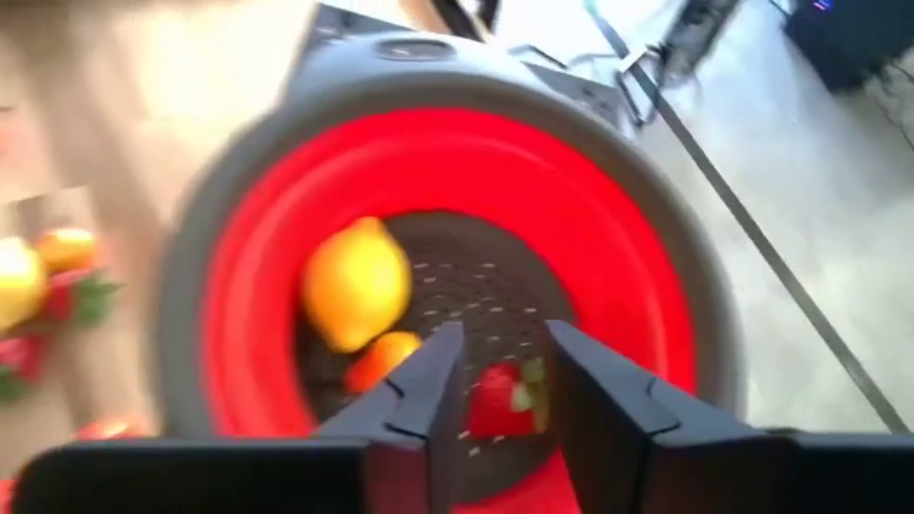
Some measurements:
Q: Need to align with the small orange fruit: what's my horizontal and vertical correction? A rough figure will do.
A: 5 centimetres to the left / 5 centimetres down
Q: At what distance from the camera does the small orange fruit appear? A rough figure will do.
A: 18 centimetres
Q: You're trying to reach the red bowl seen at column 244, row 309. Move left or right?
A: left
